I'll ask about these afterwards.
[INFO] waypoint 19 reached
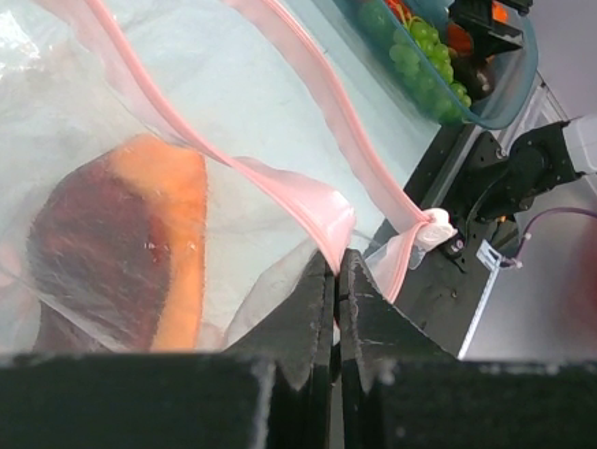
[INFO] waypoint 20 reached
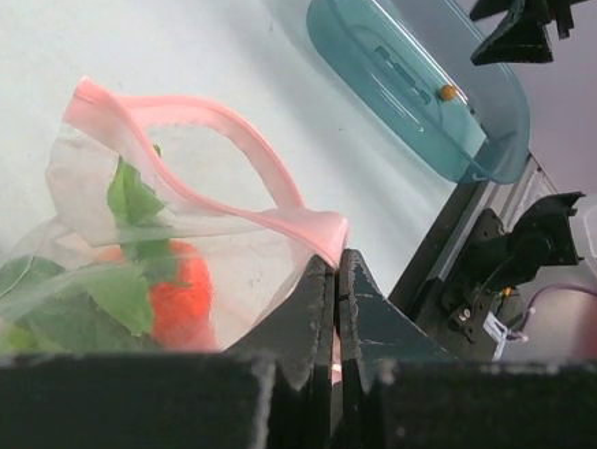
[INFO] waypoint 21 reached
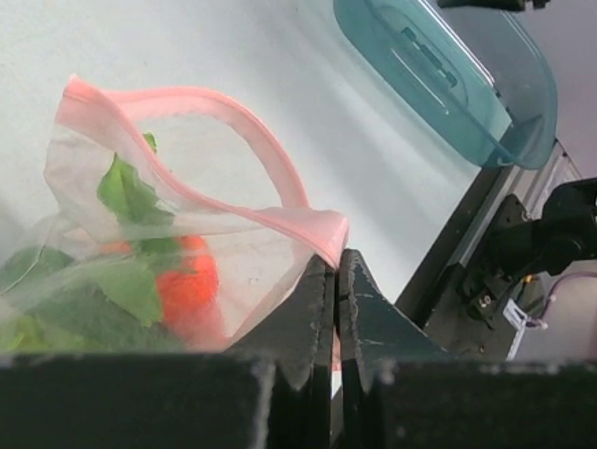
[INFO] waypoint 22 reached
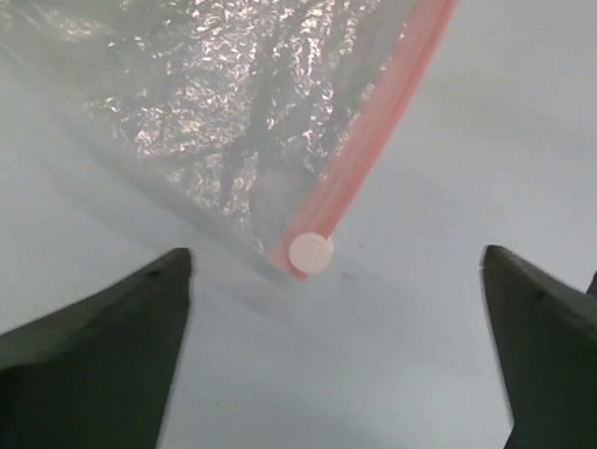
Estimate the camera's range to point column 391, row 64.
Its depth is about 0.224 meters.
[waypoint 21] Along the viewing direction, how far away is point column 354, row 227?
It's about 0.533 meters away.
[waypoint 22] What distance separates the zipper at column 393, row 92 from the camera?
The depth is 0.225 meters.
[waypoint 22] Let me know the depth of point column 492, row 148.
The camera is 0.222 meters from point column 492, row 148.
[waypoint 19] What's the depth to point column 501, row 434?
Point column 501, row 434 sits about 0.031 meters away.
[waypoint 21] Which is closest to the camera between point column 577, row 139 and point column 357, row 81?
Point column 357, row 81 is nearer the lens.
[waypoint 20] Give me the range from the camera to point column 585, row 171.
About 0.840 meters.
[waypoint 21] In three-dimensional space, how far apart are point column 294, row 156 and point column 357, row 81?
0.147 meters or so.
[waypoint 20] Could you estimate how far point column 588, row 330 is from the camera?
Close to 0.786 meters.
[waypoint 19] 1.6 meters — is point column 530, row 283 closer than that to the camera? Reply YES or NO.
YES
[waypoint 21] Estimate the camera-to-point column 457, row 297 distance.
Maybe 0.584 meters.
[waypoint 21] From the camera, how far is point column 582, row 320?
Its depth is about 0.729 meters.
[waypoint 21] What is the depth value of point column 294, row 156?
0.515 meters or so.
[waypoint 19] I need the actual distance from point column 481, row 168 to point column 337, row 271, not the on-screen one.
The distance is about 0.571 meters.
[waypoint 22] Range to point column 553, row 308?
Roughly 0.100 meters from the viewpoint.
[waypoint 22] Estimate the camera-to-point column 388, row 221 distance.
It's roughly 0.232 meters from the lens.
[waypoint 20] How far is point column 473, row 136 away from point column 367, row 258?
The distance is about 0.334 meters.
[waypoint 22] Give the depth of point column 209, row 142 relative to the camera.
0.239 meters.
